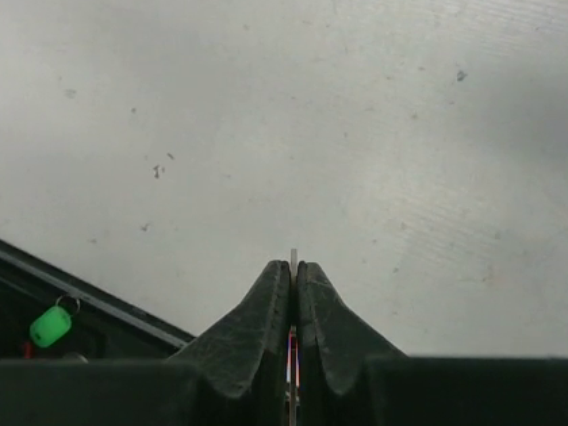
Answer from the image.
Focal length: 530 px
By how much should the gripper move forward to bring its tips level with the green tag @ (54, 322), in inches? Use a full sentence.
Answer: Along where the gripper points, the separation between its tips and the green tag @ (54, 322) is 4.6 inches.
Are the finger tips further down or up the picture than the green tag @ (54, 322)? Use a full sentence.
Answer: In the picture, the finger tips appear further up.
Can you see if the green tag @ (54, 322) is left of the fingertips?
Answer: Yes.
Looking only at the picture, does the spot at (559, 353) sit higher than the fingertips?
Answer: No.
